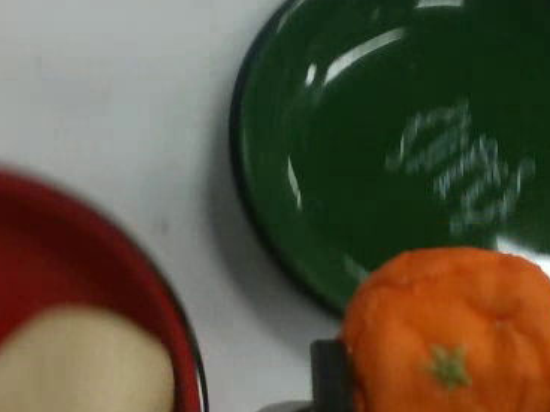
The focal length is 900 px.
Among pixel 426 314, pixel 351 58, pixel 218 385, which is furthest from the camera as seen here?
pixel 351 58

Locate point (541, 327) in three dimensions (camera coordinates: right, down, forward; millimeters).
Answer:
(49, 22, 163)

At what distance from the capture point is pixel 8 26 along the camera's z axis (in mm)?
461

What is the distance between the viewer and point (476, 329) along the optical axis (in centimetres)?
16.4

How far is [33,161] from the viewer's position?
0.43 m

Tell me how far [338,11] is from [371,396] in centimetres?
31.6

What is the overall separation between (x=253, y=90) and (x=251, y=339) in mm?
117

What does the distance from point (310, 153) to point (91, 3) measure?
14.0 cm

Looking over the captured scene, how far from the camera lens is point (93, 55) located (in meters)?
0.45

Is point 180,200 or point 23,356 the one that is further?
point 180,200

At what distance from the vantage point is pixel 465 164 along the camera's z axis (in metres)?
0.43

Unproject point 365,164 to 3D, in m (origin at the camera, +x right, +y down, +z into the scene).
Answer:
(0.043, -0.019, 0.425)

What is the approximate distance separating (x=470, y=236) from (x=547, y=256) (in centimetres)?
3.6

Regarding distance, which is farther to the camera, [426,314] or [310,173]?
[310,173]

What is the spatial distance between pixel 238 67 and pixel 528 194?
15.4 cm

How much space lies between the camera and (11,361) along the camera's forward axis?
1.081ft

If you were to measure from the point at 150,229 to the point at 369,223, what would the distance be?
0.330 ft

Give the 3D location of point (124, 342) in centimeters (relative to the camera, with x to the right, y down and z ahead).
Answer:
(-5.6, 5.1, 33.7)

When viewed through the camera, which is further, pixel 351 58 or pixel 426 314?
pixel 351 58

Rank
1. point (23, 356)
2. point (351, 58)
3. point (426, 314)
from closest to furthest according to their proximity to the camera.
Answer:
point (426, 314) → point (23, 356) → point (351, 58)

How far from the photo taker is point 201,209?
419 millimetres

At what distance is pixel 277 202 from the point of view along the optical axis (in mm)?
404

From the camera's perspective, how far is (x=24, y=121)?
1.438 ft
